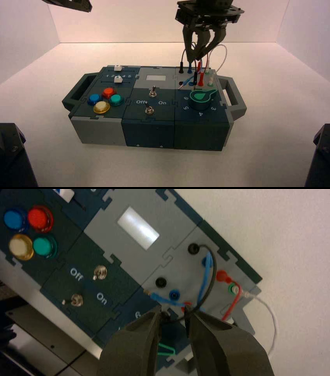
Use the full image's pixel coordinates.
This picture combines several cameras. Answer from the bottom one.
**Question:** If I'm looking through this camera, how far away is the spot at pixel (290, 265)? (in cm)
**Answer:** It's about 27.0cm away.

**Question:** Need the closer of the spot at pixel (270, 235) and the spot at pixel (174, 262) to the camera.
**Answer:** That's the spot at pixel (174, 262).

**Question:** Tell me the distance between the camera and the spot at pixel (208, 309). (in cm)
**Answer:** Maybe 20.8cm.

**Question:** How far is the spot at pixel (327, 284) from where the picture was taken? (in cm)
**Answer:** About 27.0cm.

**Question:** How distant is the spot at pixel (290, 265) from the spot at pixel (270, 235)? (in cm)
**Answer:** roughly 5.9cm

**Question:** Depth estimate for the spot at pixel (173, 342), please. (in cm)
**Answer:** Maybe 22.1cm.

